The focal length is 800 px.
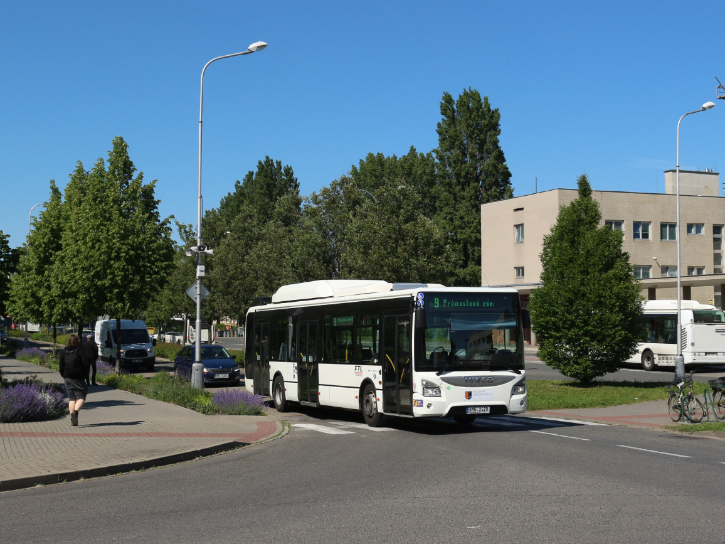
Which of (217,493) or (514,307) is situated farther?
(514,307)

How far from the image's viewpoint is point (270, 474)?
35.4ft

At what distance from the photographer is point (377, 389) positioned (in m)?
16.2

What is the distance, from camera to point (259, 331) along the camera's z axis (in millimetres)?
22590

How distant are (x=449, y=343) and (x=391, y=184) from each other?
998 inches

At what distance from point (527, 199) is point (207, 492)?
56017mm

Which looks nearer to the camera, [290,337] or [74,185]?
[290,337]

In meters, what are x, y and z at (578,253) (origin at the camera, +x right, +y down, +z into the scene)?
(7.02, -0.59, 25.83)

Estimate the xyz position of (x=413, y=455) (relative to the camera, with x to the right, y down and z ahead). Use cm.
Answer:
(79, 285, 1233)

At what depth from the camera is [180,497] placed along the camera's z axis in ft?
30.0

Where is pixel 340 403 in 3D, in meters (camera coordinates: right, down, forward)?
(-0.50, 2.95, 17.83)

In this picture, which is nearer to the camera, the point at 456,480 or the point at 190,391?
the point at 456,480

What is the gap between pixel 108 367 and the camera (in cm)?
3295

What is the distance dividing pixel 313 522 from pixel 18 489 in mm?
4338

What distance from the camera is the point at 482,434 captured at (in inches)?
598

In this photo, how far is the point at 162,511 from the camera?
8360mm

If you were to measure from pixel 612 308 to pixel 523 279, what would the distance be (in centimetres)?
3896

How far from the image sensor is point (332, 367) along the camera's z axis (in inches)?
713

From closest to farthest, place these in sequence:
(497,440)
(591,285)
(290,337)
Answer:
(497,440)
(290,337)
(591,285)

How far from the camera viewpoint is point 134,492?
9542 mm

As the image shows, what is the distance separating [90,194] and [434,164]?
5051 cm

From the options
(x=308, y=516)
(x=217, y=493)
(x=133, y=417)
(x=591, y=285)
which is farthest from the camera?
(x=591, y=285)

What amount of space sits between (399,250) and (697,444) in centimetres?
2296
